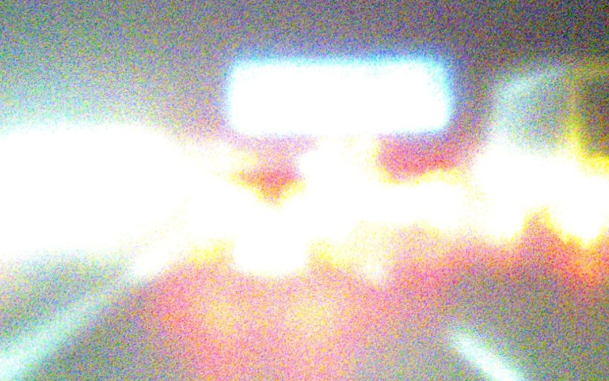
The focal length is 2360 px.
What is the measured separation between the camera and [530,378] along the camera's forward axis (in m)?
17.7

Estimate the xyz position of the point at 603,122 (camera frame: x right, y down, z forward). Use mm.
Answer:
(6042, -1355, 47671)

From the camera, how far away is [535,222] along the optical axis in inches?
2294

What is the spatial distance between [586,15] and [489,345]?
27384 mm

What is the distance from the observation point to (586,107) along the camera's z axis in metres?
47.6

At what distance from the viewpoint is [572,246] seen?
47.6 metres

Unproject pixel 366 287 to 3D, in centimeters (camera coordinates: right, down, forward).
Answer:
(75, 117, 2885)

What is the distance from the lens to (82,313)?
25.7 m

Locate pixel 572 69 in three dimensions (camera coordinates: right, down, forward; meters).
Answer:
(5.42, -2.43, 47.64)

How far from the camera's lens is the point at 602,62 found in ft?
156

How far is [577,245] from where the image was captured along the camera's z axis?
157 ft

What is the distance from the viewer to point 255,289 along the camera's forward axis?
94.1 feet

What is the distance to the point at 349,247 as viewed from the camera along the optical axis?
28841mm
